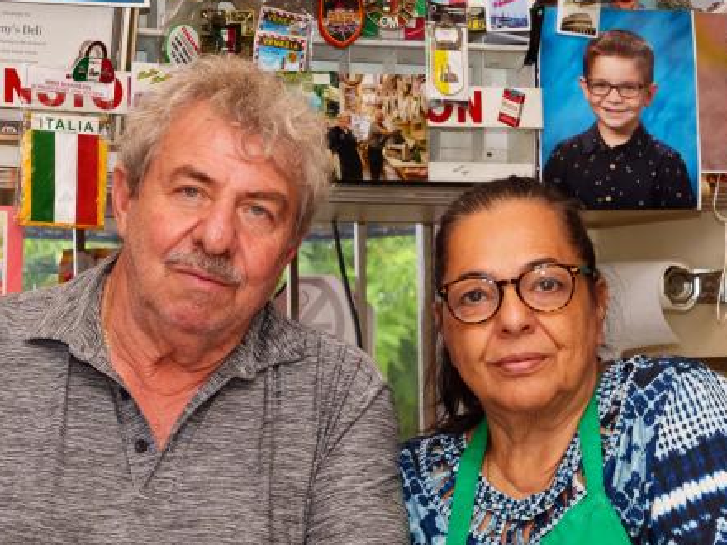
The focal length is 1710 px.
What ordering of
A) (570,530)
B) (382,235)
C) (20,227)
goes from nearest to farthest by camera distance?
(570,530), (20,227), (382,235)

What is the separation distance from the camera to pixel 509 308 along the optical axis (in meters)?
2.08

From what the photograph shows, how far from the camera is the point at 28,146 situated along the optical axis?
3.00 m

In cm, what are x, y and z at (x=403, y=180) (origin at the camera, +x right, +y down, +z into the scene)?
(8, -17, 319)

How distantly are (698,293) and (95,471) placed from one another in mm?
1578

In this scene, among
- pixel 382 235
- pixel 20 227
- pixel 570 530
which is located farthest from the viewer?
pixel 382 235

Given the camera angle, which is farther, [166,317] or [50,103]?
[50,103]

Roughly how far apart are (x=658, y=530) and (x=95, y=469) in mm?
681

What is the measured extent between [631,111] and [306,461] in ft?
4.55

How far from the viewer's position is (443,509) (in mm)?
2151

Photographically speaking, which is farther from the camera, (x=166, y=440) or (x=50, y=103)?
(x=50, y=103)

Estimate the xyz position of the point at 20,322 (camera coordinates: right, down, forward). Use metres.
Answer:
(-0.43, 0.06, 2.20)

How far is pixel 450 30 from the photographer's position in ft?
10.6

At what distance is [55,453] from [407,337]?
1.68 metres

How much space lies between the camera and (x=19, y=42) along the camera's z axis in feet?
9.92

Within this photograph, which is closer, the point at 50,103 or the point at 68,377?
the point at 68,377

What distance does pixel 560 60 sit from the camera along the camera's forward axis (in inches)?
129

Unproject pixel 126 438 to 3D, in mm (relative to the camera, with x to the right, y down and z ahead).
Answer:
(-290, 204, 2119)

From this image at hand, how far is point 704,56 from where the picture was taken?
329cm

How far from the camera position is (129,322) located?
2.20 metres

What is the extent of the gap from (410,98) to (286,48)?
0.81 ft

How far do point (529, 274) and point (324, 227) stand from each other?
1.56 m

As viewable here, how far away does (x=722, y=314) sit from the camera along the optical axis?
10.9 ft
